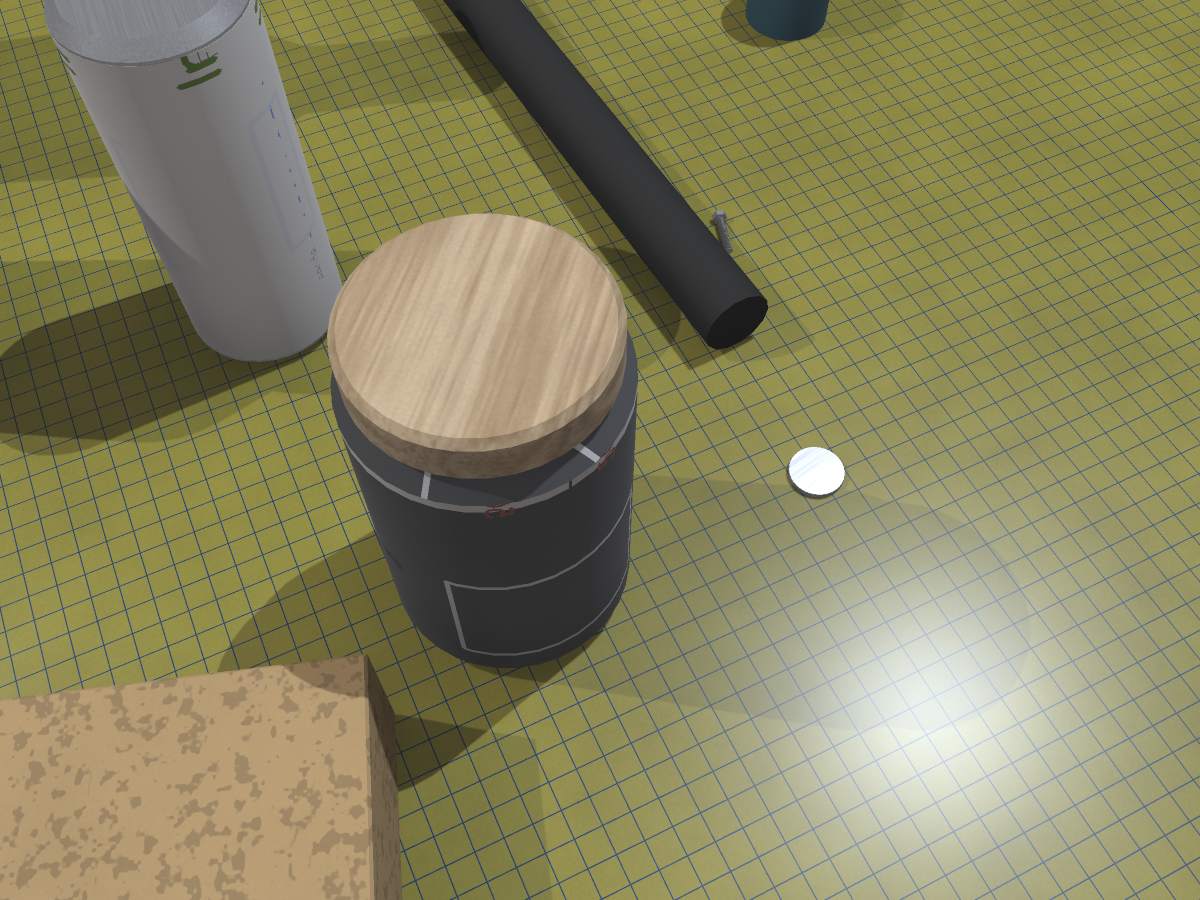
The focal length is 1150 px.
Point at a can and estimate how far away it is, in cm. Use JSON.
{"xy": [208, 163], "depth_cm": 31.6}
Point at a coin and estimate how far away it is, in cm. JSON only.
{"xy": [816, 472], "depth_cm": 37.2}
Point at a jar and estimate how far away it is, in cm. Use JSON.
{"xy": [491, 431], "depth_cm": 23.6}
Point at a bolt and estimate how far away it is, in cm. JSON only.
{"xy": [722, 227], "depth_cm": 42.5}
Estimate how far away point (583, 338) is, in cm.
24.9
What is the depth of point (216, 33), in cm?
29.0
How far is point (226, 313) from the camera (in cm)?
37.0
